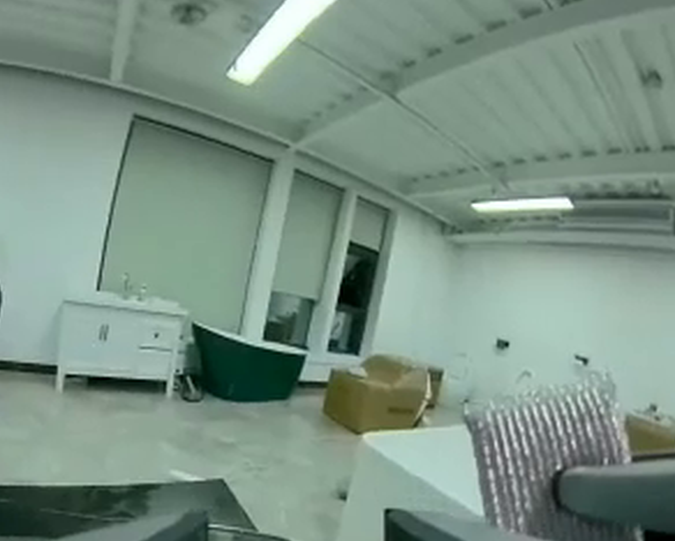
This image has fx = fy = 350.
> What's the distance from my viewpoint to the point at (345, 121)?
Approx. 3.217 metres.
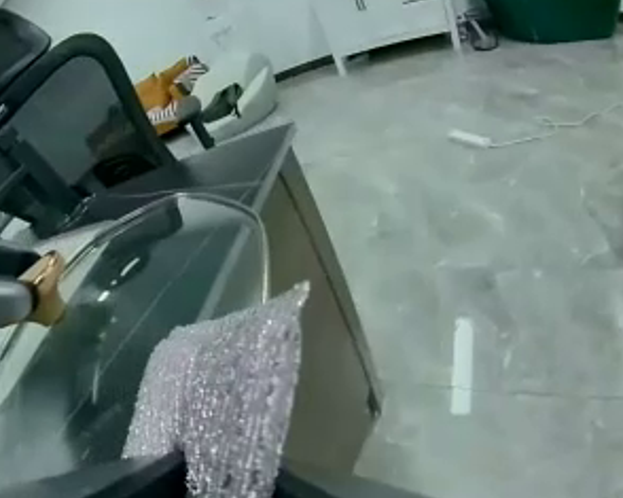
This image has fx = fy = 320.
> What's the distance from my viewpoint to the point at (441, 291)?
Approx. 1.012 metres.
